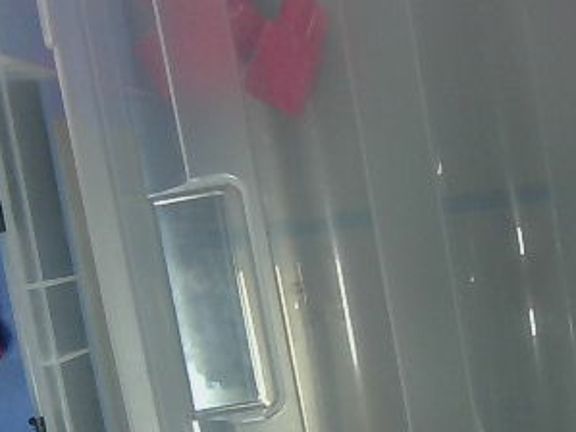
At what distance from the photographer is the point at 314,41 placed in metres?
0.309

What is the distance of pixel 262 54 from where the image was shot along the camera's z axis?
0.310 metres

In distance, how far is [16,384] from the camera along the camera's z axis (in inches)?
19.59

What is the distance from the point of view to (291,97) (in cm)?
30.9

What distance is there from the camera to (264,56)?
309 mm
